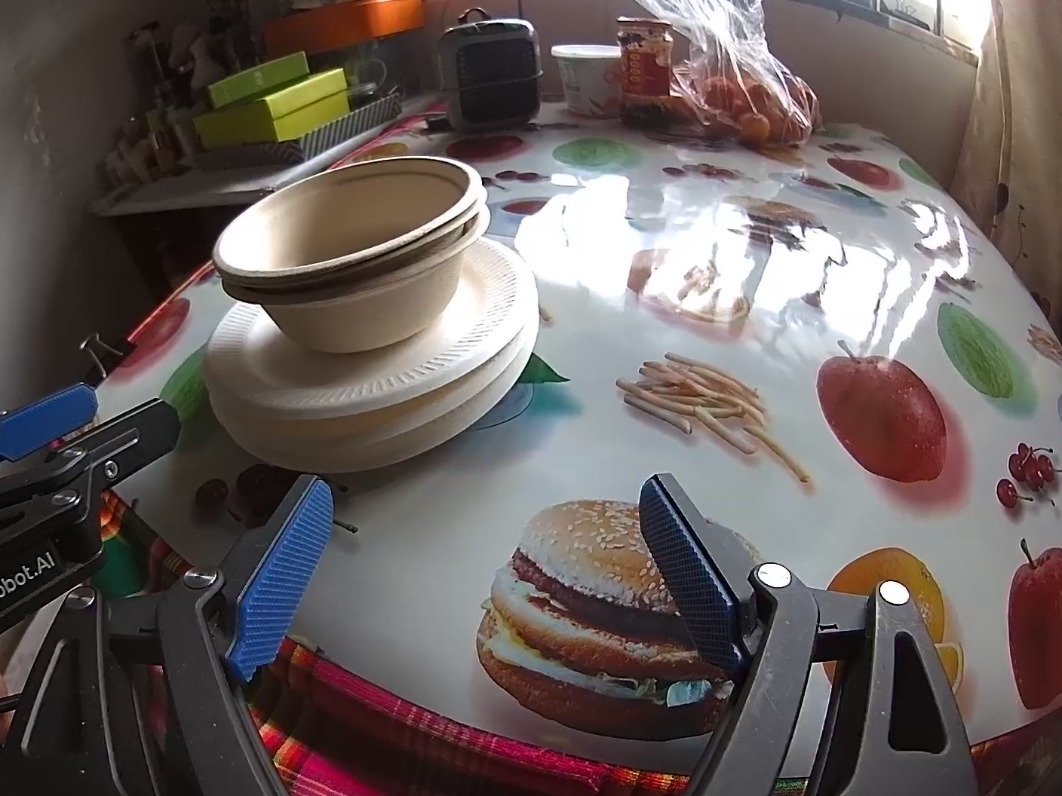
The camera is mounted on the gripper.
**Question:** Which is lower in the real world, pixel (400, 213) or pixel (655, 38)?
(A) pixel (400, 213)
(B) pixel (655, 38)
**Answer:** A

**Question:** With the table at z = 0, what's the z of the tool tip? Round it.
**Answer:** 4 cm.

